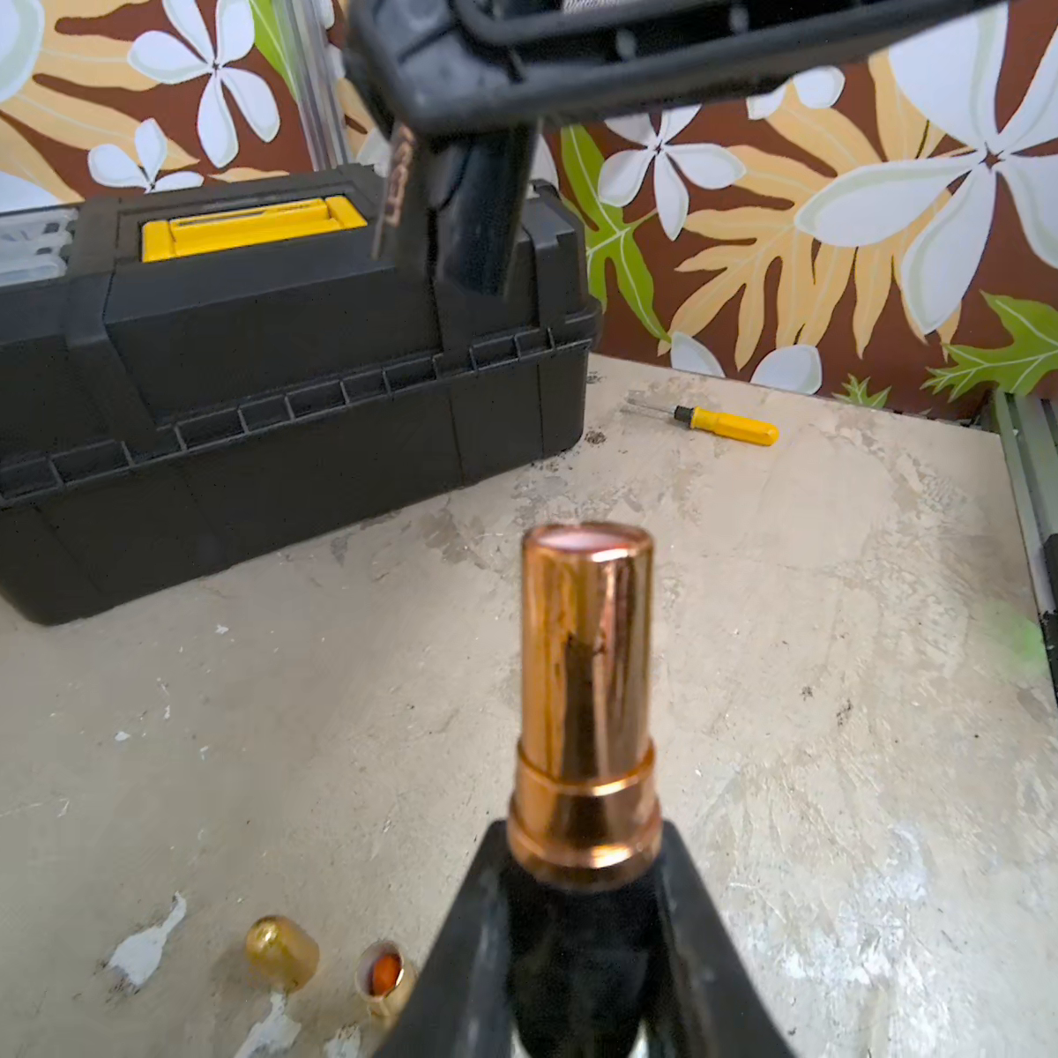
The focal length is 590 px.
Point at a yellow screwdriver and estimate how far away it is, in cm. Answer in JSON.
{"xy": [736, 428], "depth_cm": 51.1}
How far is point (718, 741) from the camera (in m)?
0.318
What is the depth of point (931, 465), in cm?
49.5
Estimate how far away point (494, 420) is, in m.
0.440
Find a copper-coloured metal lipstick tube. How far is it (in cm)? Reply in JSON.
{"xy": [584, 802], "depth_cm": 6.9}
